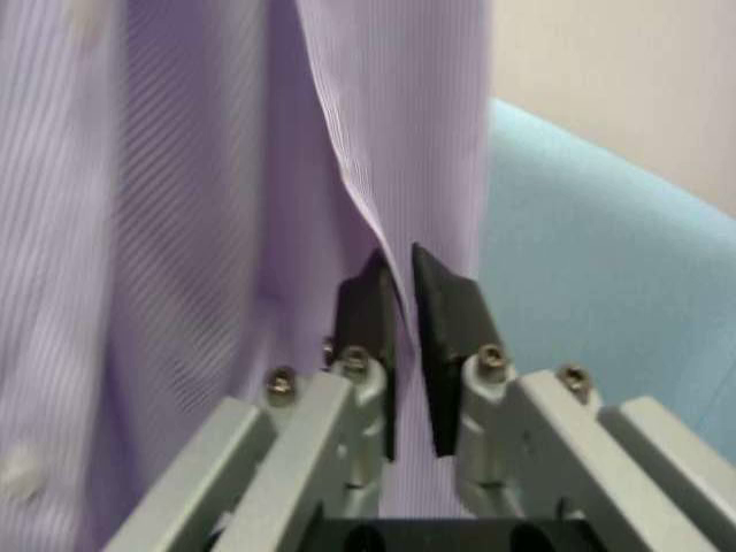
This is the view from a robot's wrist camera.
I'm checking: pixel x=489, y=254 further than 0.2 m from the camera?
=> yes
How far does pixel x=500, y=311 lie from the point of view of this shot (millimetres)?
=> I'd estimate 484 mm.
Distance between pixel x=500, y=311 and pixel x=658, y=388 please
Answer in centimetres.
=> Looks like 20.1 cm.
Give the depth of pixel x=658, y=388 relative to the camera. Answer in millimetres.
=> Around 455 mm.
